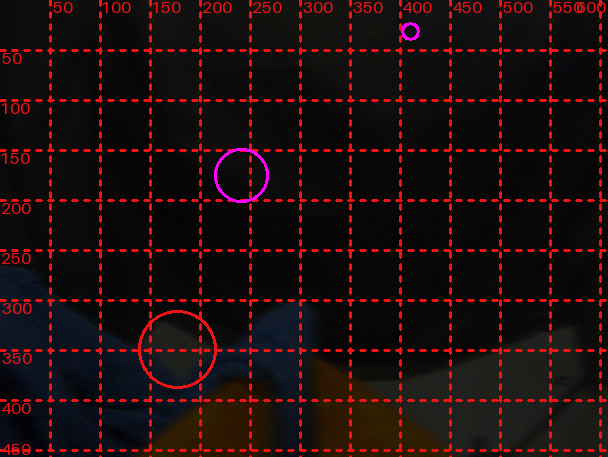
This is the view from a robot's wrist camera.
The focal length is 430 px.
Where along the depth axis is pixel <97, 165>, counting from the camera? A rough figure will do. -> roughly 111 cm
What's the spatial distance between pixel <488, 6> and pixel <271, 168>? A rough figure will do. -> roughly 66 cm
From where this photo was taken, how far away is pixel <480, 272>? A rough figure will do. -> roughly 106 cm
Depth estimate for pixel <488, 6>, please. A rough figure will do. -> roughly 72 cm
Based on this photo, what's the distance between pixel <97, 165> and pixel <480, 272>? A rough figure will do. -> roughly 113 cm
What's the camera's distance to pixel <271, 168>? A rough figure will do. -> roughly 97 cm
